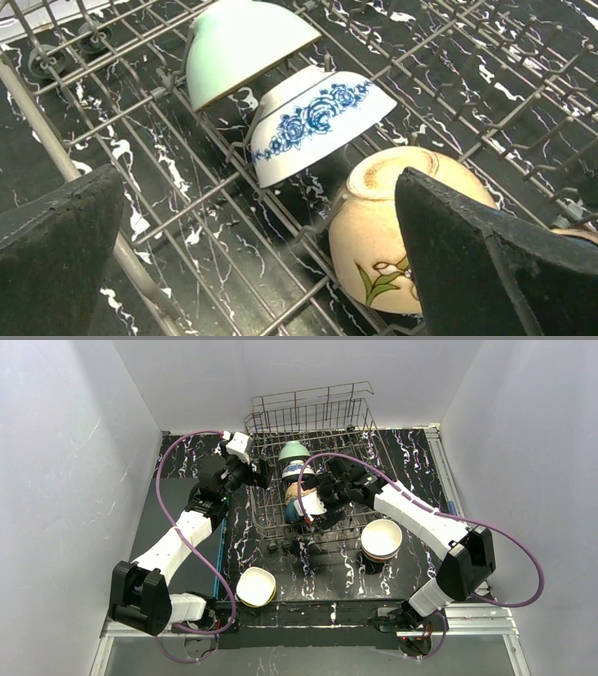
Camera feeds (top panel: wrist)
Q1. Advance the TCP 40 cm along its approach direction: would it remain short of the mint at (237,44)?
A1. No.

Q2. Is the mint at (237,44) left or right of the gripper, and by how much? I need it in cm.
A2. 1.8 cm left.

